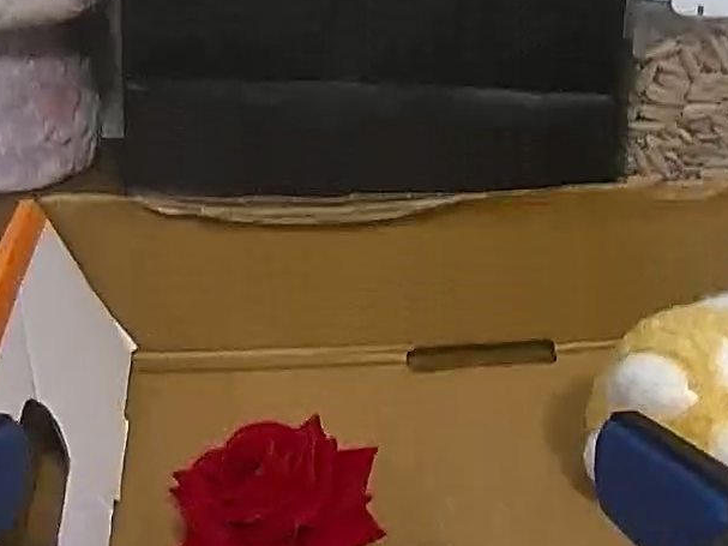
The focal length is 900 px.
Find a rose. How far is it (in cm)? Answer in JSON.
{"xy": [275, 503], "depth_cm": 23.0}
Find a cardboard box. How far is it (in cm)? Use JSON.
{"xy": [440, 262], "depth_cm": 32.5}
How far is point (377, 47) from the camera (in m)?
0.45
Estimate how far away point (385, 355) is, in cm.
33.8
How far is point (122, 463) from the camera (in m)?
0.27
